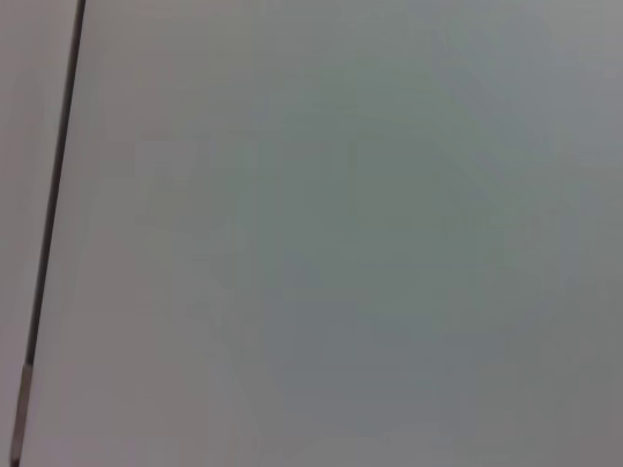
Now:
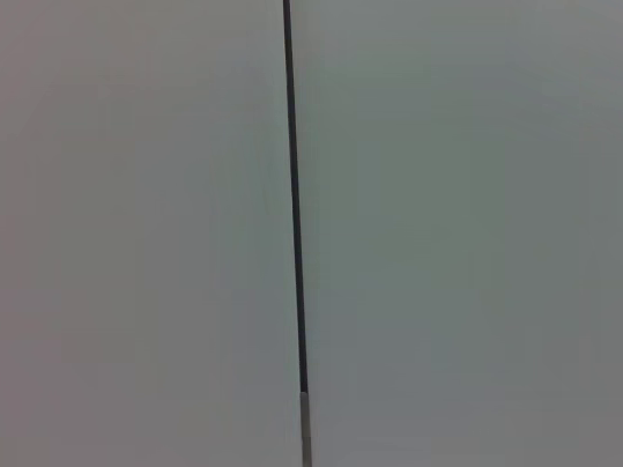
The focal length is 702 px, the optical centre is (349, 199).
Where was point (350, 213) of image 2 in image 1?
[116, 185]
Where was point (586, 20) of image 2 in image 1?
[388, 40]
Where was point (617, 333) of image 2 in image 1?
[363, 343]
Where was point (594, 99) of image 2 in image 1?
[382, 117]
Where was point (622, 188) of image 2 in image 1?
[392, 206]
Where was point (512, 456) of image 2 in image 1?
[238, 453]
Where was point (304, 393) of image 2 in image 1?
[28, 366]
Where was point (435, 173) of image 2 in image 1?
[214, 160]
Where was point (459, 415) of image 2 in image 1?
[192, 407]
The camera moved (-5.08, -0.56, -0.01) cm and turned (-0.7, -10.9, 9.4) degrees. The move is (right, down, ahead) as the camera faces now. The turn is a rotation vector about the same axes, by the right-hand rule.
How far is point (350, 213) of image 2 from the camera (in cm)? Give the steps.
In image 1: (116, 185)
Lens distortion: small
Corrected for the turn = (116, 185) rotated by (0.7, 10.9, -9.4) degrees = (257, 203)
Disparity in x = 257 - 350 = -93 px
Pixels from centre = 257 - 349 = -92 px
Depth = (focal length * move right - pixels from centre * move ahead) / disparity = (702 * (-5.08) - (-92) * (-0.01)) / (-93) = (-3566.16 - 0.92) / (-93) = -3567.08 / (-93) = 38.4 cm
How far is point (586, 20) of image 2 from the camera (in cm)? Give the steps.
In image 1: (388, 40)
Lens distortion: small
Corrected for the turn = (388, 40) rotated by (0.7, 10.9, -9.4) degrees = (496, 11)
Disparity in x = 496 - 586 = -90 px
Pixels from centre = 496 - 349 = 147 px
Depth = (focal length * move right - pixels from centre * move ahead) / disparity = (702 * (-5.08) - 147 * (-0.01)) / (-90) = (-3566.16 - (-1.47)) / (-90) = -3564.69 / (-90) = 39.6 cm
